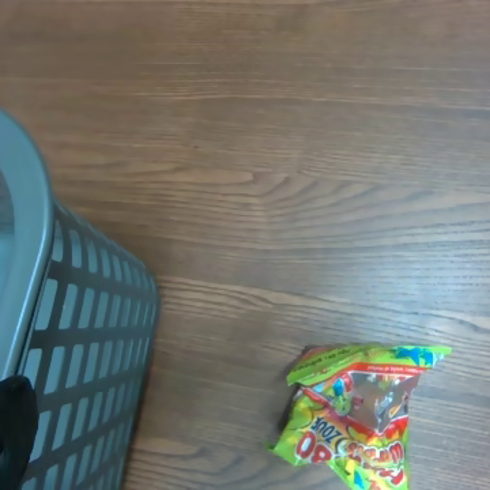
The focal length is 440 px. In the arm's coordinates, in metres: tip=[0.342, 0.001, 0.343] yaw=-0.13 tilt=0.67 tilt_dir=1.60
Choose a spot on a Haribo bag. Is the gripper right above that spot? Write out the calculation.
Haribo bag: at (361, 417)
Spot straight below the gripper: (305, 354)
Offset right in the image ≈ 0.049 m
Offset up in the image ≈ -0.052 m
Image right, in the arm's axes = (cos(yaw), sin(yaw)) = (cos(-0.13), sin(-0.13)) = (0.992, -0.130)
Image up, in the arm's axes = (-sin(yaw), cos(yaw)) = (0.130, 0.992)
Move = offset right × image right + offset up × image up = 0.049 × (0.992, -0.130) + (-0.052) × (0.130, 0.992) = (0.042, -0.058) m
Target = tip + move = (0.342, 0.001) + (0.042, -0.058) = (0.384, -0.057) m
Length of the move = √(0.042² + (-0.058)²) = 0.072 m
Lined up (within 0.02 m)? 0.072 ≥ 0.02, so no
